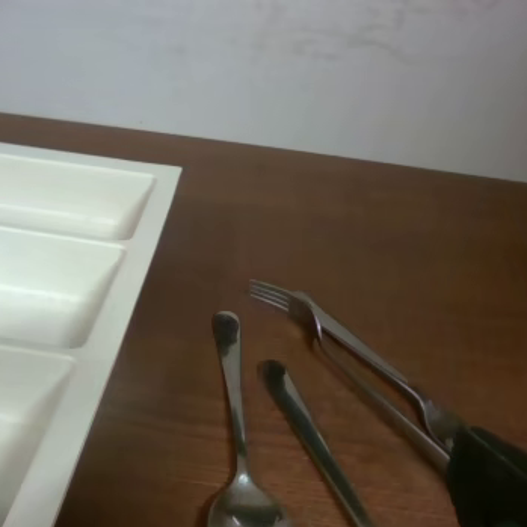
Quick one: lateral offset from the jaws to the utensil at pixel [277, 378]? Right by 1.6 inches.
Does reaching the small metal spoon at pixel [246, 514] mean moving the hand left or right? Right.
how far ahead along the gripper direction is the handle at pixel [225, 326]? 8.9 inches.
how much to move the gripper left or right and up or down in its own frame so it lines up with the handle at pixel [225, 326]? Right by 0.4 inches / down by 4.3 inches.
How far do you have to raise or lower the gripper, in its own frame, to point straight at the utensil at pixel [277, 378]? Down by 4.8 inches.
